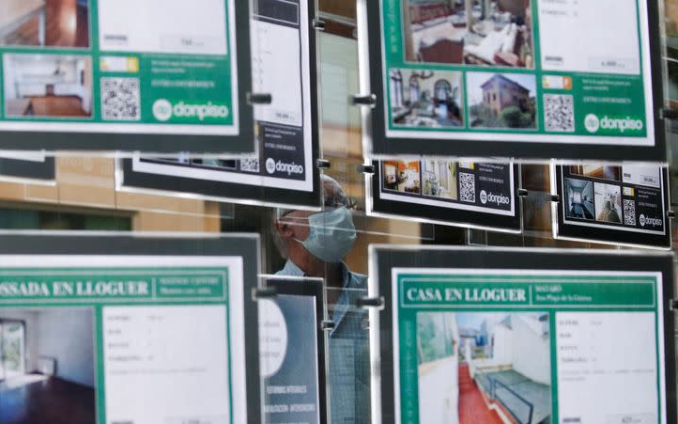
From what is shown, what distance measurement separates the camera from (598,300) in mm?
4123

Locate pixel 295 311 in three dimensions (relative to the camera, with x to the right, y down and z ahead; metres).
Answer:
(-0.14, 0.32, 3.92)

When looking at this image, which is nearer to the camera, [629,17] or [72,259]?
[72,259]

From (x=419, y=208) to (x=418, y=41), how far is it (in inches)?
22.8

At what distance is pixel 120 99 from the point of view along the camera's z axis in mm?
3414

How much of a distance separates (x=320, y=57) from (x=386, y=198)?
530mm

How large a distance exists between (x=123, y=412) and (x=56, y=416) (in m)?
0.18

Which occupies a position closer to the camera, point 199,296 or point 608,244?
point 199,296

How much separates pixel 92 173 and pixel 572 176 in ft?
6.39

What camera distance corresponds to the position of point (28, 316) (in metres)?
3.23

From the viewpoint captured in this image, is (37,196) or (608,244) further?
(608,244)

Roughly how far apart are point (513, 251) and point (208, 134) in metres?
1.20

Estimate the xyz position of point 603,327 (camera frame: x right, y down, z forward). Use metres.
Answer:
(0.90, 0.39, 4.11)

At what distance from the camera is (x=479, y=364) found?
3921 millimetres

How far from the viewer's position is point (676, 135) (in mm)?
4676

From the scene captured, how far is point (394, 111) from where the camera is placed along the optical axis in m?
3.99

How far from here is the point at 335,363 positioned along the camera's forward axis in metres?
3.99

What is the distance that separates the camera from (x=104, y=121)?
340 centimetres

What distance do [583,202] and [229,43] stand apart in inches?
67.6

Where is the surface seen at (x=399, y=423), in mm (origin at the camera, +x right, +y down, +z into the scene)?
(193, 675, 3847)

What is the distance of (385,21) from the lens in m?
4.00
